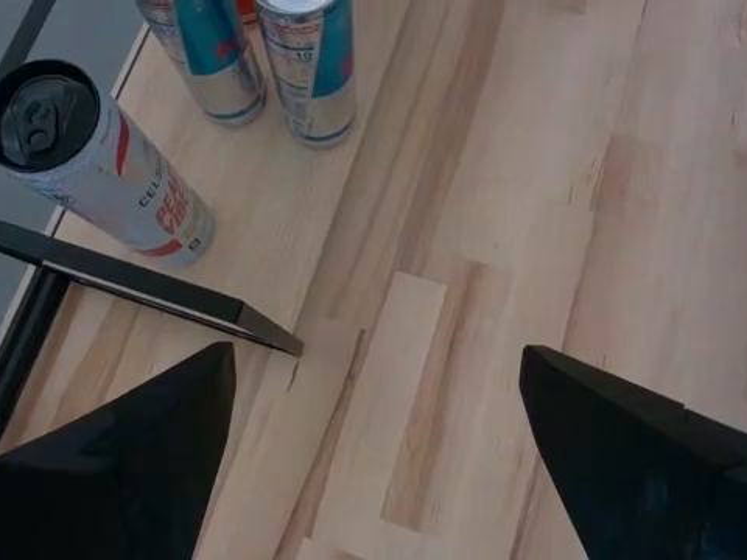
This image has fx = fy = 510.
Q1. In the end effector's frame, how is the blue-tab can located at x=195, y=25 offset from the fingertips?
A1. Left by 3.7 inches / up by 3.8 inches / forward by 8.5 inches.

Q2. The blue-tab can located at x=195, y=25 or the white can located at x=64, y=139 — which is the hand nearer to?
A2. The white can.

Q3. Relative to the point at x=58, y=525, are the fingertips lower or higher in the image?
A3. Higher.

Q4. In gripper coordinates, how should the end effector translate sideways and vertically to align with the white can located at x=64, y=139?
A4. Left by 5.2 inches / up by 1.6 inches.

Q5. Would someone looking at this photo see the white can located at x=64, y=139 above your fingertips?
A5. Yes.

